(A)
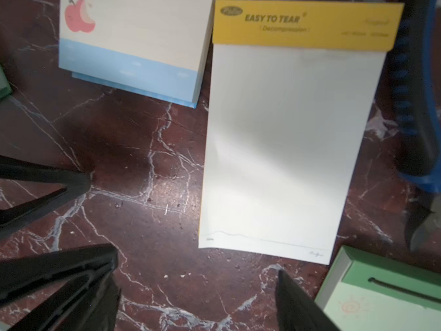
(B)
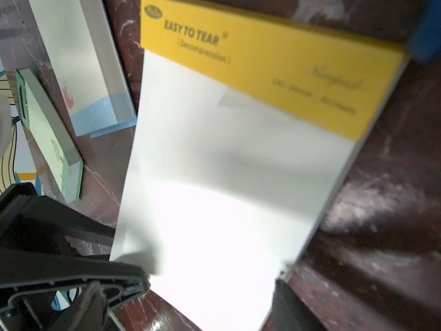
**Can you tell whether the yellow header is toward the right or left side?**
right

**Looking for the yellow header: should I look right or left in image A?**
right

